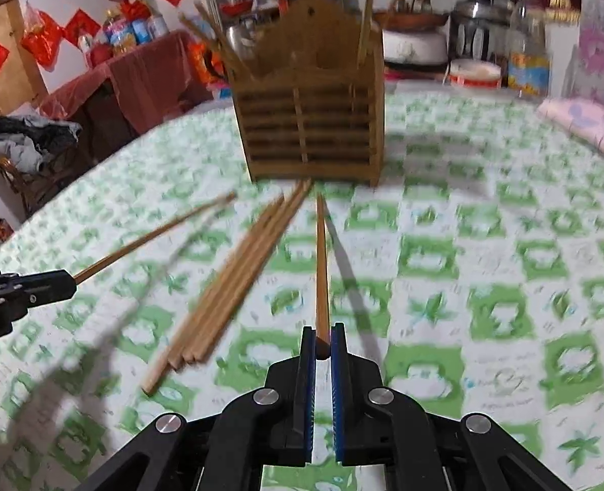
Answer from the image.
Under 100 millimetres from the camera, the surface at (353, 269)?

no

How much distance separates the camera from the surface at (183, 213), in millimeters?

316 millimetres

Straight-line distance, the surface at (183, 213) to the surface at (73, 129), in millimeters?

1791 millimetres

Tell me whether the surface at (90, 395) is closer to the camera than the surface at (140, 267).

yes

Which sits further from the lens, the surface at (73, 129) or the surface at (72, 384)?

the surface at (73, 129)

